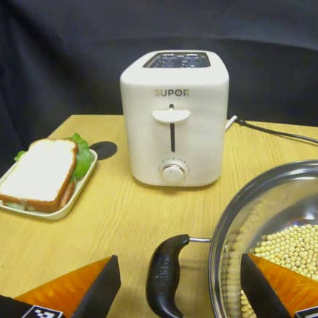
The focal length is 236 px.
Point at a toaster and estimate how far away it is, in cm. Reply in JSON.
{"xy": [174, 114], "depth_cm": 23.0}
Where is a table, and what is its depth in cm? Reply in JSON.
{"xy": [98, 233], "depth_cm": 23.9}
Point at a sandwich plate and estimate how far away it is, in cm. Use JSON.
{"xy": [43, 178], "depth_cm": 25.9}
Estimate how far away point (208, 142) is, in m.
0.26
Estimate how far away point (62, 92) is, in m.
0.51
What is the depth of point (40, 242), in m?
0.22
